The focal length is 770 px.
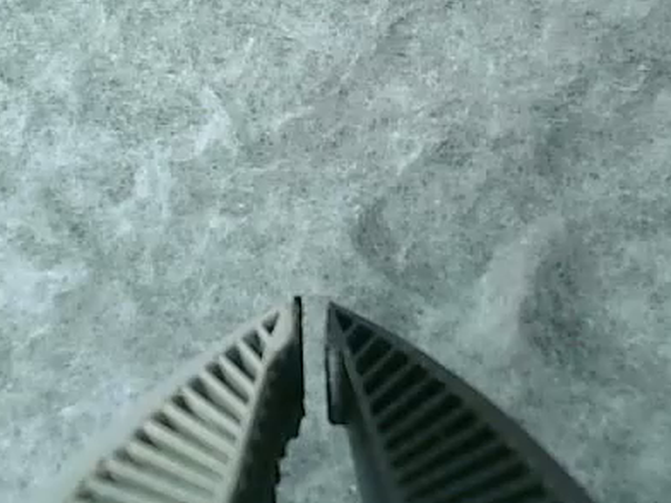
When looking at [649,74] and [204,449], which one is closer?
[204,449]

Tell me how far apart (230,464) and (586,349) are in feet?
0.27

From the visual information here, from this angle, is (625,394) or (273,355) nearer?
(273,355)

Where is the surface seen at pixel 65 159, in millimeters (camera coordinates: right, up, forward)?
(-58, 20, 171)

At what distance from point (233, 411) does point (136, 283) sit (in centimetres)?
6.3

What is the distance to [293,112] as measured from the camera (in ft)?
0.56

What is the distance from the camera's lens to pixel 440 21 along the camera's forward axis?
174mm

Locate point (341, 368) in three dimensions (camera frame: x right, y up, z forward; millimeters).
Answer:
(1, -18, 120)

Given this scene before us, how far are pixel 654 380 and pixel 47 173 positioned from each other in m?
0.13

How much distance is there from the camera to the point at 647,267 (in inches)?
5.99

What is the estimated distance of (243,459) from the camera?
95 mm

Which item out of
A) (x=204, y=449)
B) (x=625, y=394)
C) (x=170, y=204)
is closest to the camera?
(x=204, y=449)

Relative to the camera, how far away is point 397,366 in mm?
117

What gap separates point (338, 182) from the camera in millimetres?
163

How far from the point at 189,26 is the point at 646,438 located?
0.13 meters

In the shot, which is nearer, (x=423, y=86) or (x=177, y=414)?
(x=177, y=414)

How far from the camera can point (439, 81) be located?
169 millimetres

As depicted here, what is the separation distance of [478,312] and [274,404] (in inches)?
2.18

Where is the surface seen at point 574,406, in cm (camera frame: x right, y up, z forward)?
(4.5, -2.9, 14.5)

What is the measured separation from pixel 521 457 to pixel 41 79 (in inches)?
5.42

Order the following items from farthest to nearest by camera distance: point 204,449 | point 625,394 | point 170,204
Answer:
point 170,204
point 625,394
point 204,449

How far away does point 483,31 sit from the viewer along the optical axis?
0.564 feet

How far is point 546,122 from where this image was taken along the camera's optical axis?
163 mm
